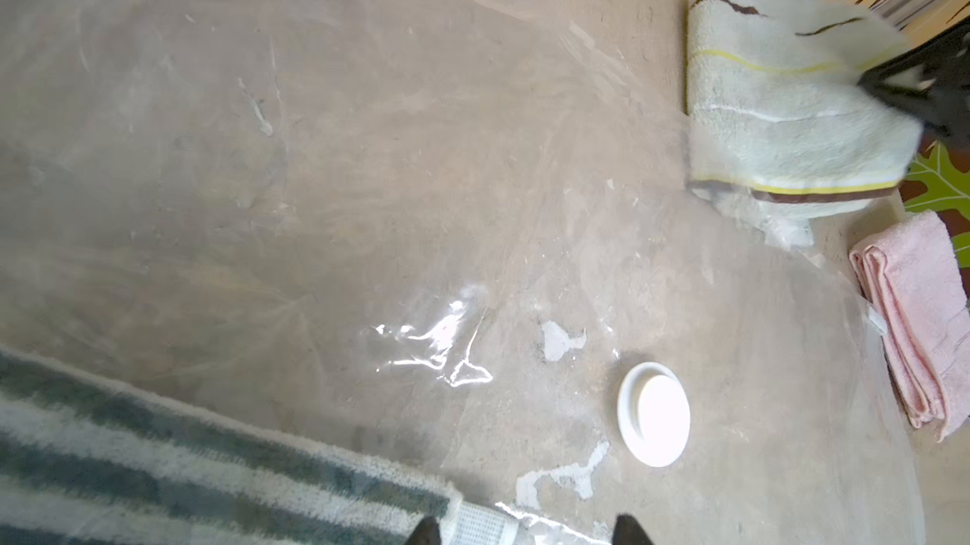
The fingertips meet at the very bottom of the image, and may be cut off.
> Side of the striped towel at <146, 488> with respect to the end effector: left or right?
Left
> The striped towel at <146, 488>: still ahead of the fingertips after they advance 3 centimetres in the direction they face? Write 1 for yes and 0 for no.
0
